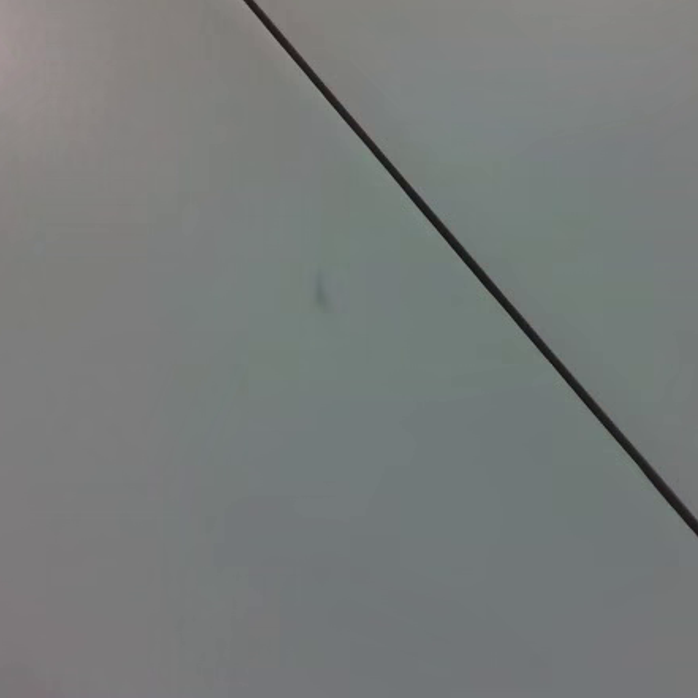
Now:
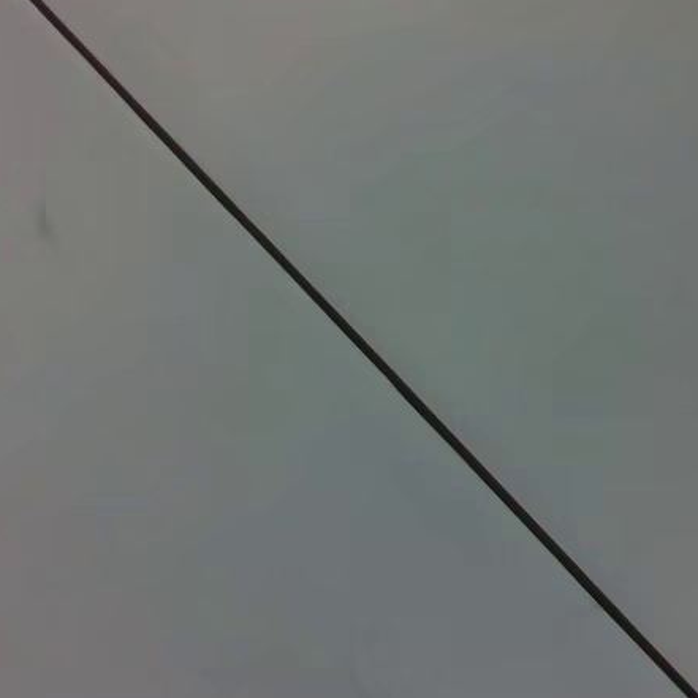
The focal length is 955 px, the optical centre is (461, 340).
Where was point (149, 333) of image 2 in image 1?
[413, 408]
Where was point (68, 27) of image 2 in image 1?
[354, 119]
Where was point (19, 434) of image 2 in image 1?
[292, 495]
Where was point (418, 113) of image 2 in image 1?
[684, 207]
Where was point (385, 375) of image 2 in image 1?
[640, 469]
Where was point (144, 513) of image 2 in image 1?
[402, 582]
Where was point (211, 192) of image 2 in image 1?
[476, 277]
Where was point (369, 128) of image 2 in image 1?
[633, 221]
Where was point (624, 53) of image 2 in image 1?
out of view
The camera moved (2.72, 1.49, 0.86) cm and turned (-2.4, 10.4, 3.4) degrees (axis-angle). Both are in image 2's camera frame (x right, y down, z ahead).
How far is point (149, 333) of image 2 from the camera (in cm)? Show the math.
Match in image 1: (413, 408)
Lens distortion: small
Without the rotation = (413, 408) rotated by (2.4, -10.4, -3.4) degrees = (239, 377)
Shift in x = 239 − 149 = 90 px
Pixels from centre = 239 − 461 = -222 px
Depth = (focal length × move right − pixels from centre × move ahead) / shift = (955 × 2.72 − (-222) × 0.86) / 90 = (2597.6 − (-190.92)) / 90 = 2788.52 / 90 = 31.0 cm
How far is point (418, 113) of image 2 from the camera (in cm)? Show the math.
Match in image 1: (684, 207)
Lens distortion: small
Without the rotation = (684, 207) rotated by (2.4, -10.4, -3.4) degrees = (499, 162)
Shift in x = 499 − 418 = 81 px
Pixels from centre = 499 − 461 = 38 px
Depth = (focal length × move right − pixels from centre × move ahead) / shift = (955 × 2.72 − 38 × 0.86) / 81 = (2597.6 − 32.68) / 81 = 2564.92 / 81 = 31.7 cm
